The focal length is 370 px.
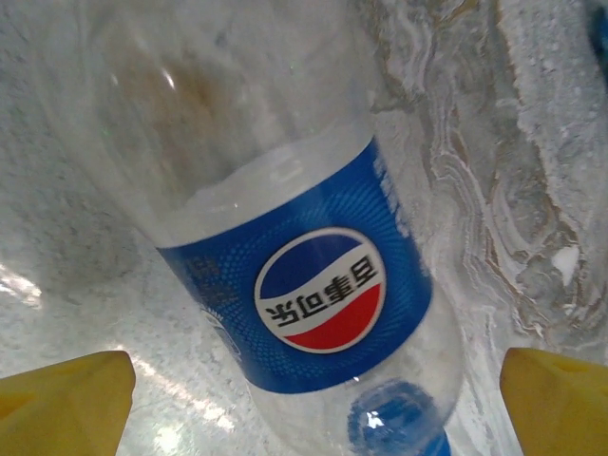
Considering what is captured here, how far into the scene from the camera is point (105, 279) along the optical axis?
0.112 meters

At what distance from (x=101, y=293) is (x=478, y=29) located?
16.2 centimetres

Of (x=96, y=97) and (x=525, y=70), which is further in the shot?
(x=525, y=70)

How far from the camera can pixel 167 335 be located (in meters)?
0.122

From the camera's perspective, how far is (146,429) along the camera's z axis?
0.126m

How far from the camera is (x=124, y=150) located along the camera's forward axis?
105 mm

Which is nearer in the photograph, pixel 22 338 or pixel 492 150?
pixel 22 338

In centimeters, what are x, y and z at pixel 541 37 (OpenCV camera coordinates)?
(9.6, -7.9, 15.2)

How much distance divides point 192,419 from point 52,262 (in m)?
0.071

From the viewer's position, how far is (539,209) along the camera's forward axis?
172 millimetres

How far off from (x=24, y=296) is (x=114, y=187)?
40 mm

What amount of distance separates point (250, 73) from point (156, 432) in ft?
0.407

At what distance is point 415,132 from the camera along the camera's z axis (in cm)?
14.0

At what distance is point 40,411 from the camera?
6.4 cm

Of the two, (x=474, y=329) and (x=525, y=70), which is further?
(x=474, y=329)

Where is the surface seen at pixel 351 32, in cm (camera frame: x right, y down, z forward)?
(1.4, -6.5, 12.3)

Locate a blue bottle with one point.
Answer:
(313, 285)

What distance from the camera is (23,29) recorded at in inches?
3.67
